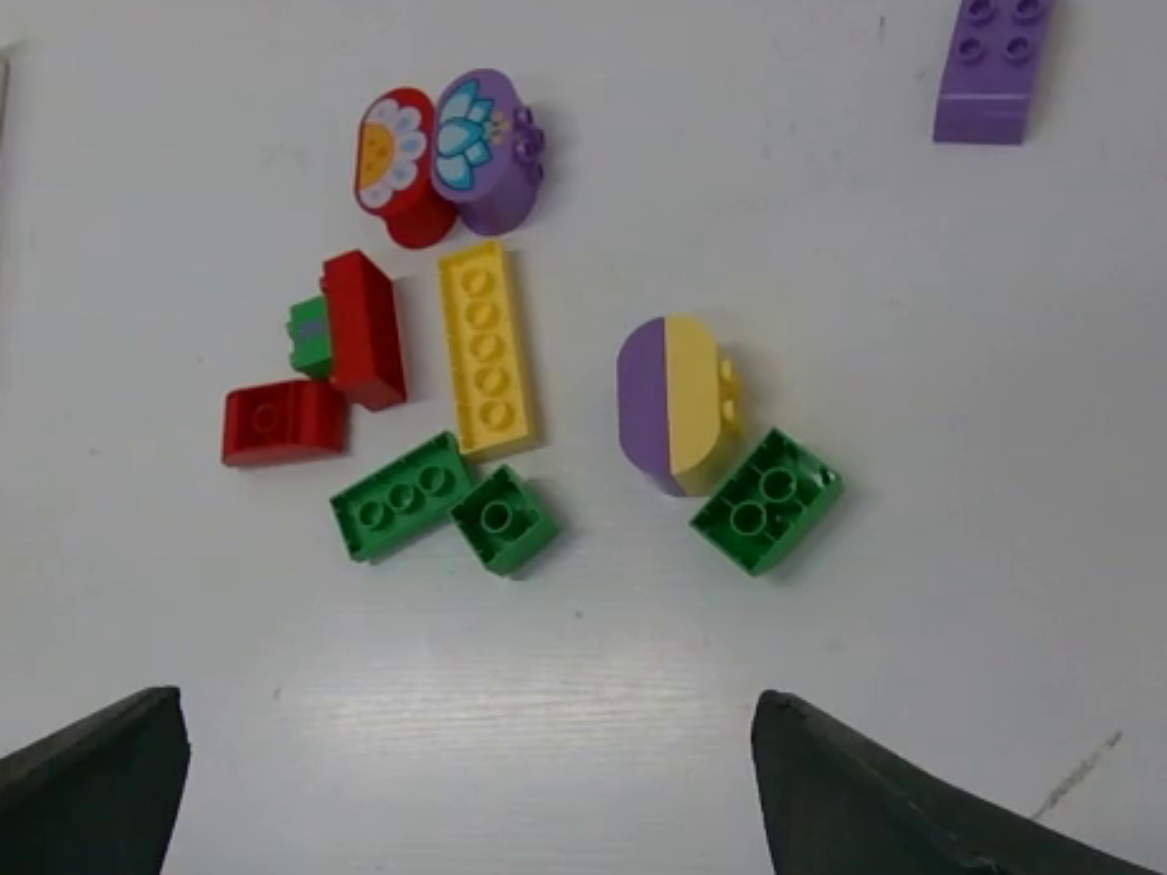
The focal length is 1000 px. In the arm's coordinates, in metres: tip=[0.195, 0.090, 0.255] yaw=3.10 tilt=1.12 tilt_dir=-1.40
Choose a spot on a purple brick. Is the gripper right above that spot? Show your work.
Purple brick: at (985, 90)
Spot straight below the gripper: (757, 761)
Gap right in the image: about 0.098 m
Gap up in the image: about 0.239 m
Image right, in the arm's axes = (cos(yaw), sin(yaw)) = (cos(3.10), sin(3.10)) = (-0.999, 0.042)
Image up, in the arm's axes = (-sin(yaw), cos(yaw)) = (-0.042, -0.999)
Move = gap right * image right + gap up * image up = 0.098 * (-0.999, 0.042) + 0.239 * (-0.042, -0.999) = (-0.108, -0.235) m
Goal = tip + move = (0.195, 0.090) + (-0.108, -0.235) = (0.087, -0.145) m
Length of the move = sqrt((-0.108)^2 + (-0.235)^2) = 0.259 m
Lined up (within 0.02 m)? 0.259 >= 0.02, so no
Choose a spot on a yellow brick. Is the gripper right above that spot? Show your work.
Yellow brick: at (478, 303)
Spot straight below the gripper: (757, 761)
Gap right in the image: about -0.107 m
Gap up in the image: about 0.199 m
Image right, in the arm's axes = (cos(yaw), sin(yaw)) = (cos(3.10), sin(3.10)) = (-0.999, 0.042)
Image up, in the arm's axes = (-sin(yaw), cos(yaw)) = (-0.042, -0.999)
Move = gap right * image right + gap up * image up = -0.107 * (-0.999, 0.042) + 0.199 * (-0.042, -0.999) = (0.099, -0.203) m
Goal = tip + move = (0.195, 0.090) + (0.099, -0.203) = (0.294, -0.113) m
Length of the move = sqrt(0.099^2 + (-0.203)^2) = 0.226 m
Lined up (within 0.02 m)? 0.226 >= 0.02, so no
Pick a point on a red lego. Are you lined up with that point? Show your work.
Red lego: at (293, 419)
Spot straight below the gripper: (757, 761)
Gap right in the image: about -0.194 m
Gap up in the image: about 0.153 m
Image right, in the arm's axes = (cos(yaw), sin(yaw)) = (cos(3.10), sin(3.10)) = (-0.999, 0.042)
Image up, in the arm's axes = (-sin(yaw), cos(yaw)) = (-0.042, -0.999)
Move = gap right * image right + gap up * image up = -0.194 * (-0.999, 0.042) + 0.153 * (-0.042, -0.999) = (0.187, -0.161) m
Goal = tip + move = (0.195, 0.090) + (0.187, -0.161) = (0.382, -0.071) m
Length of the move = sqrt(0.187^2 + (-0.161)^2) = 0.247 m
Lined up (within 0.02 m)? 0.247 >= 0.02, so no
